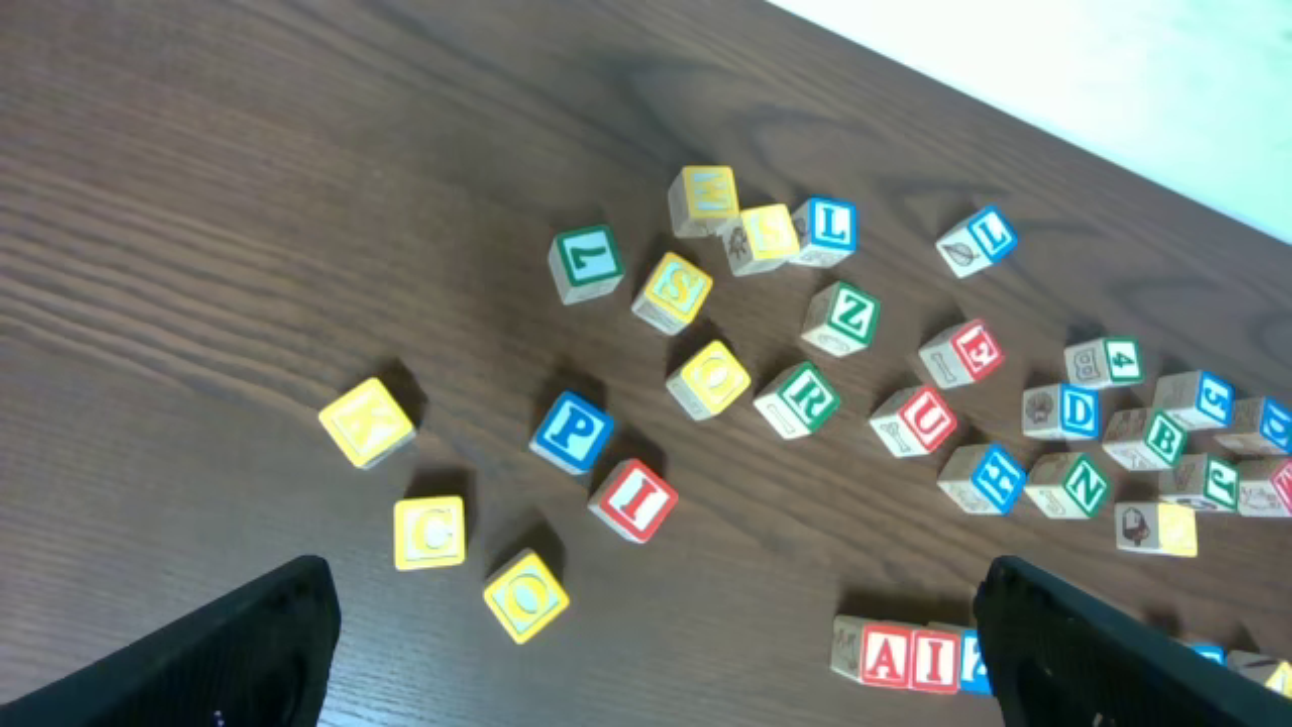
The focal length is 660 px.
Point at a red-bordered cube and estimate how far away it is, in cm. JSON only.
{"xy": [634, 497], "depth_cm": 32.0}
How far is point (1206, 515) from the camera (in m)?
0.455
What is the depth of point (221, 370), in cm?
30.9
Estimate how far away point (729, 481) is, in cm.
36.6
